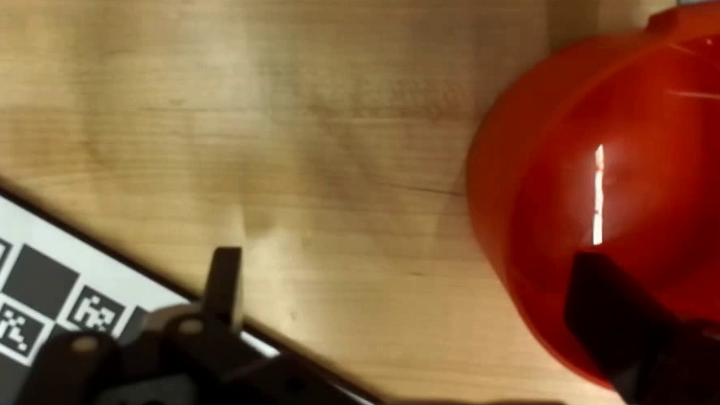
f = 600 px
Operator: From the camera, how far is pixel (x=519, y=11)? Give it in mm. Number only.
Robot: 172
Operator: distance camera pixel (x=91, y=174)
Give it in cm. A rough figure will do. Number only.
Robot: 18
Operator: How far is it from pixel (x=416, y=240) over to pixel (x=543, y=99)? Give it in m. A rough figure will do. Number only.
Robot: 0.06
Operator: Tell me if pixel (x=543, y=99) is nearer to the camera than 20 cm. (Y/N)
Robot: Y
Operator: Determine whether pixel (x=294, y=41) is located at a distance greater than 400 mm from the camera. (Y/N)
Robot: N
